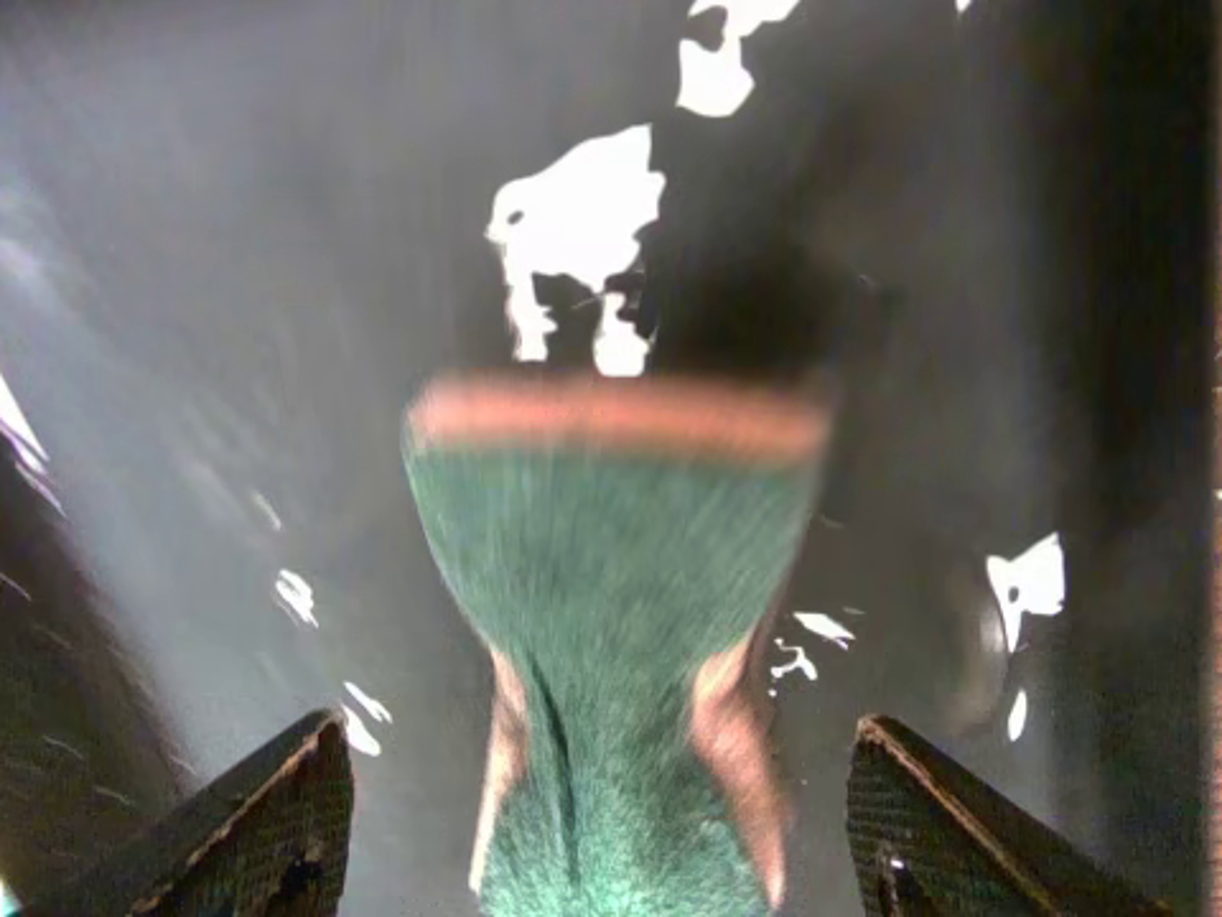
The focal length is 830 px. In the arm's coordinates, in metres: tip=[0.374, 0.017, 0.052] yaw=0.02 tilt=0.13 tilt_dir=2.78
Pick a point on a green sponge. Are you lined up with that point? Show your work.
Green sponge: at (617, 612)
Spot straight below the gripper: (612, 661)
Offset right in the image: about 0.000 m
Offset up in the image: about 0.007 m
Image right, in the arm's axes = (cos(yaw), sin(yaw)) = (cos(0.02), sin(0.02)) = (1.000, 0.020)
Image up, in the arm's axes = (-sin(yaw), cos(yaw)) = (-0.020, 1.000)
Move = offset right * image right + offset up * image up = 0.000 * (1.000, 0.020) + 0.007 * (-0.020, 1.000) = (0.000, 0.007) m
New position = tip + move = (0.374, 0.017) + (0.000, 0.007) = (0.374, 0.024) m
Distance to move = sqrt(0.000^2 + 0.007^2) = 0.007 m
Lined up (within 0.02 m)? 0.007 < 0.02, so yes
